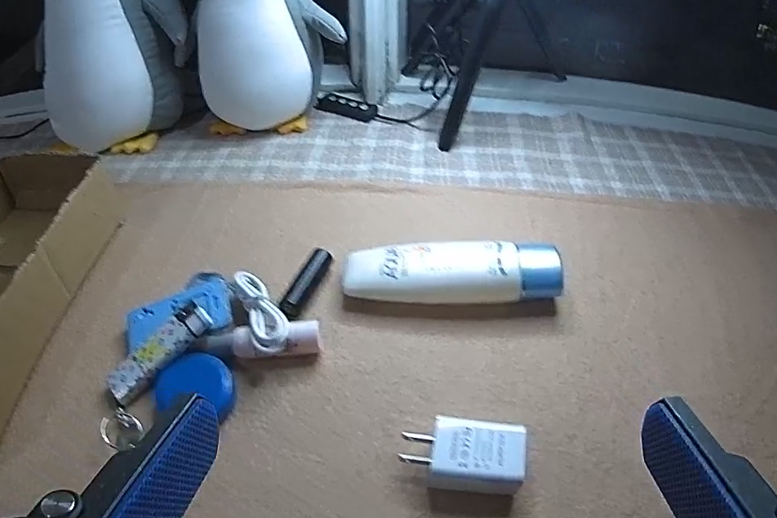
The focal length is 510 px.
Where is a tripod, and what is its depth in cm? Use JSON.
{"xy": [473, 46], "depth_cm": 42.8}
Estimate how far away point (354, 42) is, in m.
0.503
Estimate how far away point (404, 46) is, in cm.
52.6
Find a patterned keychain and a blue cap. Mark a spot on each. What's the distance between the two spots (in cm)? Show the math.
Patterned keychain: at (140, 363), depth ≈ 26.6 cm
Blue cap: at (543, 270), depth ≈ 32.0 cm
Offset across the image ≈ 25.6 cm
Depth offset = 32.0 - 26.6 = 5.4 cm
Total distance = √(offset across the image² + depth offset²) = √(25.6² + 5.4²) = 26.2 cm
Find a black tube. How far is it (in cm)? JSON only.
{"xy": [308, 279], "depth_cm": 32.8}
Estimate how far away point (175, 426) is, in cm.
8.9
